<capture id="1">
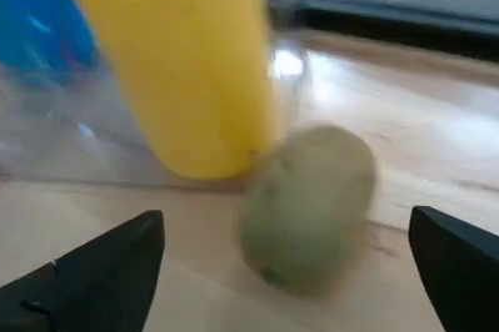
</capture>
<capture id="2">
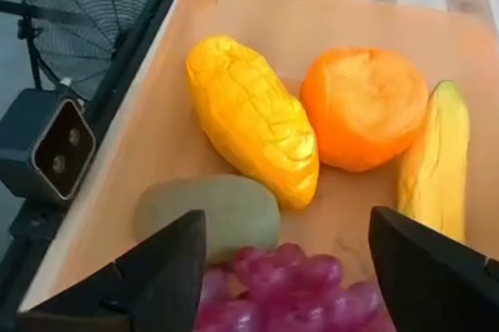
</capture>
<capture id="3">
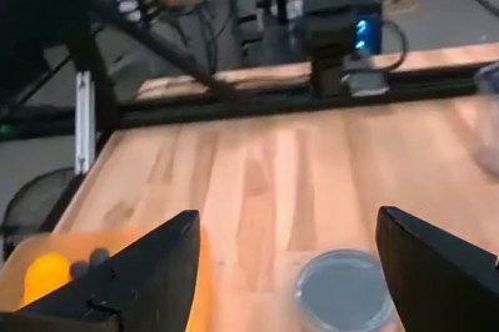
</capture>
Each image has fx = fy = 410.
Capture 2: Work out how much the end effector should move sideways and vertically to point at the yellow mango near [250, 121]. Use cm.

Left: 1.5 cm, then up: 0.2 cm.

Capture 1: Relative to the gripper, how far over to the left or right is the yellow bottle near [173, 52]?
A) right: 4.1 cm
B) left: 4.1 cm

B) left: 4.1 cm

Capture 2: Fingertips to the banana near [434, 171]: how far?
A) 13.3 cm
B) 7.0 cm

A) 13.3 cm

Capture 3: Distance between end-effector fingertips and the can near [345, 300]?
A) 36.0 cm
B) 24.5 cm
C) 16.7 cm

B) 24.5 cm

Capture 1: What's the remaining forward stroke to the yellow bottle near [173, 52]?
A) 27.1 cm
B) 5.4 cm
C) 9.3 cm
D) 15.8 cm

B) 5.4 cm

